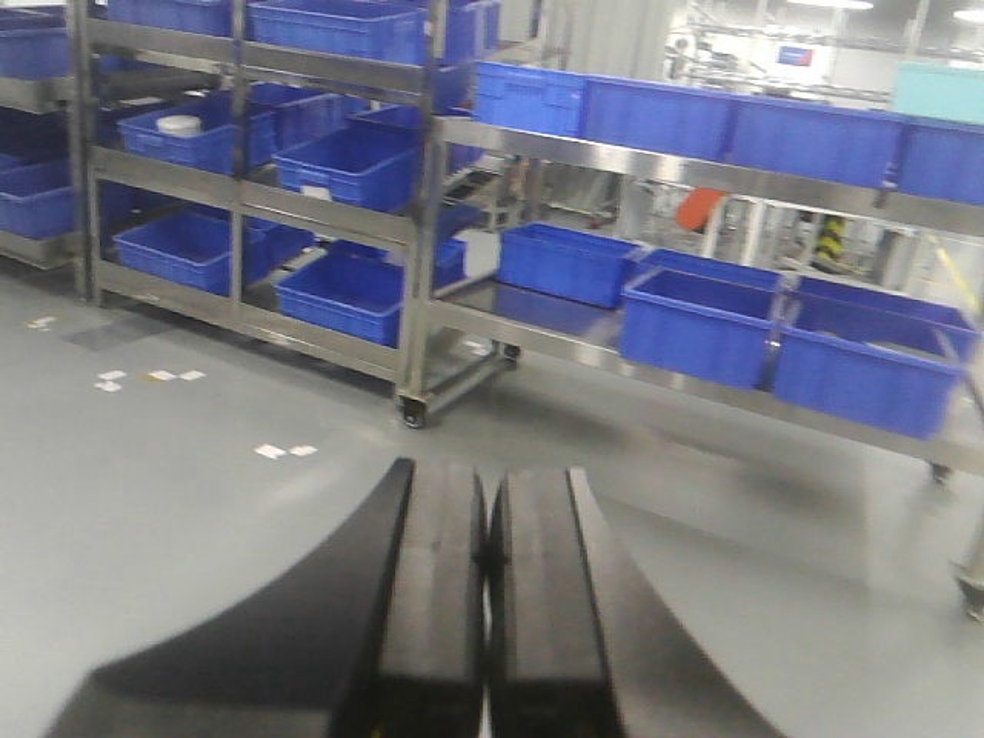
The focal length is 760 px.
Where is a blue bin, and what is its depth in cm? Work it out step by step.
Position in the image: (698, 326)
Endpoints: (625, 311), (768, 342)
Span in the image = √((768 - 625)² + (342 - 311)²) = 146 px
Physical span ≈ 32.4 cm
Distance from the camera = focal length × physical span / span in the image = 760 × 32.4 / 146 = 168.7 cm
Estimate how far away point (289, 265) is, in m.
2.81
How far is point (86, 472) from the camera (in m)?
1.79
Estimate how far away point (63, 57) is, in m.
2.63
